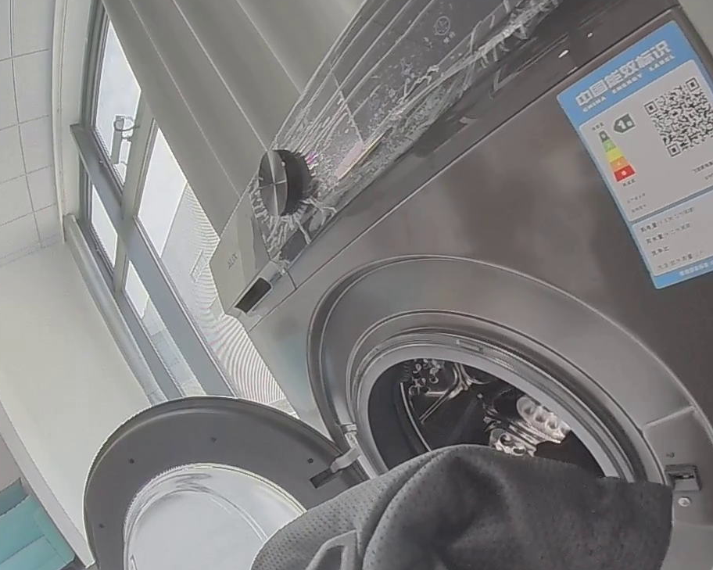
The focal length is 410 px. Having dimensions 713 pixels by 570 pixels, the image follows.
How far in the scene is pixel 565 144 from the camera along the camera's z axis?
0.183 m

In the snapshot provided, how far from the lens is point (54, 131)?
250.1 cm

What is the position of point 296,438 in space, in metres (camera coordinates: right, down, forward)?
(-0.076, 0.190, 0.483)

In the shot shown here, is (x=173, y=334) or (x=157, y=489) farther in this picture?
(x=173, y=334)

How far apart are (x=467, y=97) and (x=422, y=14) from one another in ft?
0.179

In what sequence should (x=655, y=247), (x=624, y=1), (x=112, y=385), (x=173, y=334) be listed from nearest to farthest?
1. (x=624, y=1)
2. (x=655, y=247)
3. (x=173, y=334)
4. (x=112, y=385)

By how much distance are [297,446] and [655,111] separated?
48.0 cm

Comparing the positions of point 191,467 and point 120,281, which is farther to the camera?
point 120,281

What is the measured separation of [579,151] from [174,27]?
128.9 cm

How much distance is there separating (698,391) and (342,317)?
0.986ft

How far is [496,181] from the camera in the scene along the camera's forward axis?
0.220 meters

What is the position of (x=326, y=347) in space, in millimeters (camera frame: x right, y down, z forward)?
(-33, 69, 444)

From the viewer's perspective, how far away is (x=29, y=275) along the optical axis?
325.6 cm

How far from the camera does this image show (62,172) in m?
2.901

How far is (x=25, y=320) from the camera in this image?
3101 millimetres

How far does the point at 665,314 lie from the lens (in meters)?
0.176

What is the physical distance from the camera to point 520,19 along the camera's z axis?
0.166m
